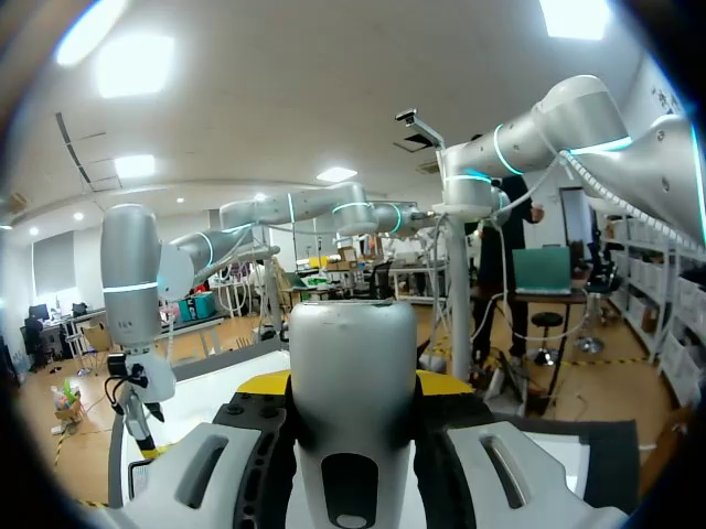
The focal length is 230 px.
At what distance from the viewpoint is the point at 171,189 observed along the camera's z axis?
2.750 m

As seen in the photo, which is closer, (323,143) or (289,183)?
(323,143)

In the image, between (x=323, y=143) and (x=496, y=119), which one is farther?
(x=323, y=143)

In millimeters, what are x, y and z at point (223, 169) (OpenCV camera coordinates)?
(-2137, -1650, 2971)

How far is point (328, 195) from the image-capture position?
0.745m

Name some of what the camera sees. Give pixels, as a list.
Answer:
- pale grey inspection probe [353,424]

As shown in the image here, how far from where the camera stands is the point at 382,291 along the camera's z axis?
8.574ft

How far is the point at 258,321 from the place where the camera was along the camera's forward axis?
12.654 ft

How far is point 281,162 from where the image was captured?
3.300m

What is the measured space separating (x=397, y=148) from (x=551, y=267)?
3049 millimetres

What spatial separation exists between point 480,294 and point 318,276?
404.0 cm

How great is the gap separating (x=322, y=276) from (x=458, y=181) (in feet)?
15.086

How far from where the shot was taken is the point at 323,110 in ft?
6.802

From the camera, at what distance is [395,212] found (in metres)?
0.900

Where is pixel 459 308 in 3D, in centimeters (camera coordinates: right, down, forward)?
(46.5, 16.0, 100.3)

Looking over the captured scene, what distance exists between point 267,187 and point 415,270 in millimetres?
3175

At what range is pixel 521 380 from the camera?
2.847 feet

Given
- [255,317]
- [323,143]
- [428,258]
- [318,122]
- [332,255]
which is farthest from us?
[332,255]
